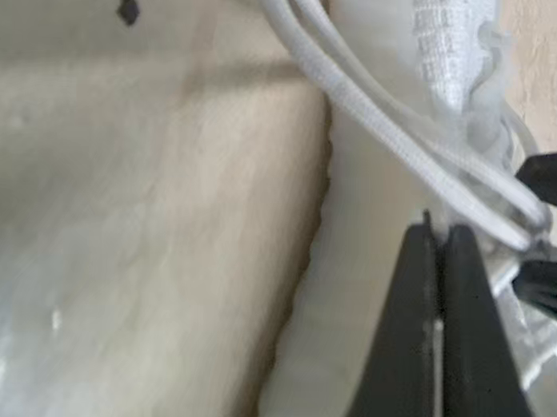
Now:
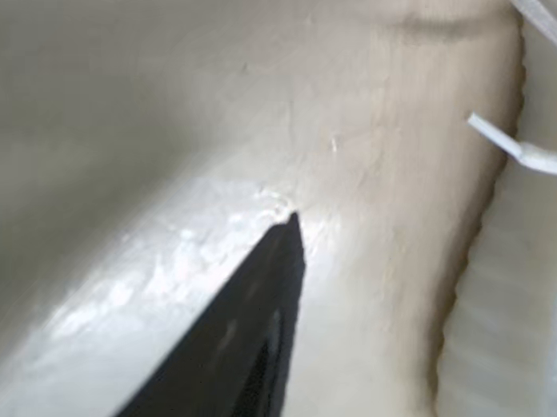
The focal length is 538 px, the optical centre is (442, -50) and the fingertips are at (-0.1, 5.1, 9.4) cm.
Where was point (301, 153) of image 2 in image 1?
out of view
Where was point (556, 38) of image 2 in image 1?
[382, 134]
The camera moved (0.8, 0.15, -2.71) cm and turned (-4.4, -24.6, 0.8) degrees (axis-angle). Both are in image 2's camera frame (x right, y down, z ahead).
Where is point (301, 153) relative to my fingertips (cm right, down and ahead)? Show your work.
Same point in image 1: out of view, so can't triangulate
Depth by eye ≈ 12.4 cm
Right of the camera ≈ -3.2 cm
Down from the camera ≈ 4.4 cm
Offset = (right, down, depth) - fingertips = (-3.2, 4.4, 12.4) - (-0.1, 5.1, 9.4) = (-3.1, -0.7, 3.0) cm
Would the fingertips close on that exact spot? no
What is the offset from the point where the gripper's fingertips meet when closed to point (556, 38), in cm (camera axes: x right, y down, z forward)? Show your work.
Same point in image 1: (382, 134)
Lens distortion: small
Without the rotation = (382, 134) rotated by (4.4, 24.6, -0.8) degrees = (620, 95)
Shift in x = 620 - 556 = 64 px
Pixels from centre = 620 - 442 = 178 px
Depth = (focal length * move right - pixels from centre * move ahead) / shift = (538 * 0.8 - 178 * (-2.71)) / 64 = (430.4 - (-482.38)) / 64 = 912.78 / 64 = 14.3 cm
Right of the camera = (x - centre x) * depth / focal length = (556 - 442) * 14.3 / 538 = 3.0 cm
Down from the camera = (y - centre y) * depth / focal length = (38 - (-50)) * 14.3 / 538 = 2.3 cm
Offset = (right, down, depth) - fingertips = (3.0, 2.3, 14.3) - (-0.1, 5.1, 9.4) = (3.1, -2.8, 4.9) cm
Would the fingertips close on that exact spot? no
